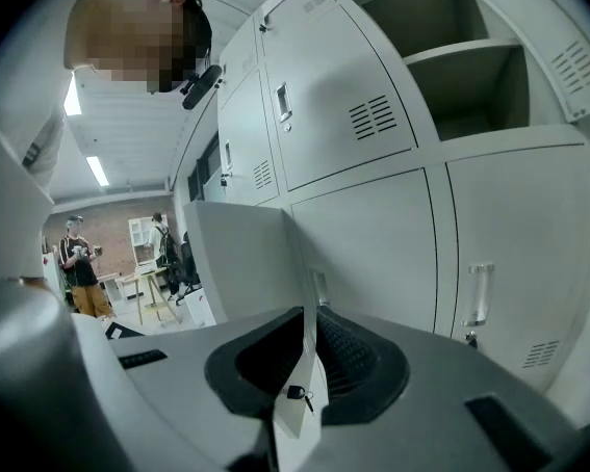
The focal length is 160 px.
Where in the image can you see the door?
(251, 266)

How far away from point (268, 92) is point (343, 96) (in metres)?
0.230

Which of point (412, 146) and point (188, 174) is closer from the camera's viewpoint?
point (412, 146)

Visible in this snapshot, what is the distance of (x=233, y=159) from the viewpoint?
0.478m

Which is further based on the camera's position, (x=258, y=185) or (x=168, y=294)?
(x=168, y=294)

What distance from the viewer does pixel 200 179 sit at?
2810 mm

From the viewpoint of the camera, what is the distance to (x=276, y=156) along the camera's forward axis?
345 mm

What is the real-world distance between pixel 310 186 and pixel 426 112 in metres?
0.229

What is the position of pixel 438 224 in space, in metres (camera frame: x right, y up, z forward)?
(0.192, 0.015, 0.163)

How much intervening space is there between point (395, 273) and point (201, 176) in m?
3.505

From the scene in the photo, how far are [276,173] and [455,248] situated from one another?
370 millimetres

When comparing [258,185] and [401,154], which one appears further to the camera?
[258,185]

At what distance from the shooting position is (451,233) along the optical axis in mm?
153

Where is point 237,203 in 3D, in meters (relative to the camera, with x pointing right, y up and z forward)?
(-0.190, 0.107, 0.503)

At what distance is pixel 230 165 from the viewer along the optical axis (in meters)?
0.499

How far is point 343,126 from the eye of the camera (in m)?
0.224

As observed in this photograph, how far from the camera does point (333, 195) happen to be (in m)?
0.270

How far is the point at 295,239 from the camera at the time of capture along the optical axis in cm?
35.9
